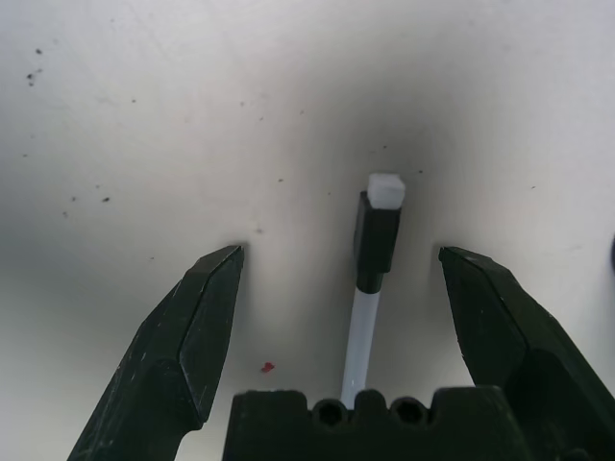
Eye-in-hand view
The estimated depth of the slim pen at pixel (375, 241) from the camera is 122 mm.
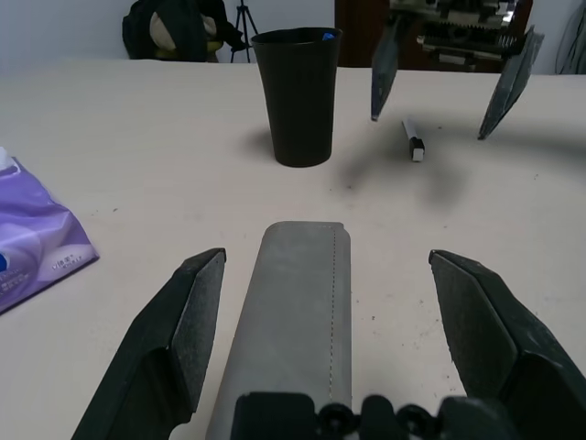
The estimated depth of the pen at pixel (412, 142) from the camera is 358 mm.
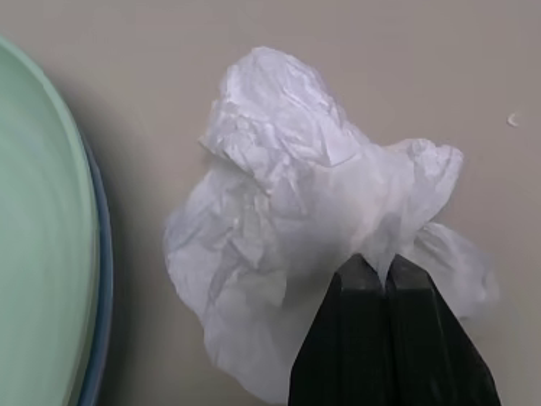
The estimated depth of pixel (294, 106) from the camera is 131 mm.
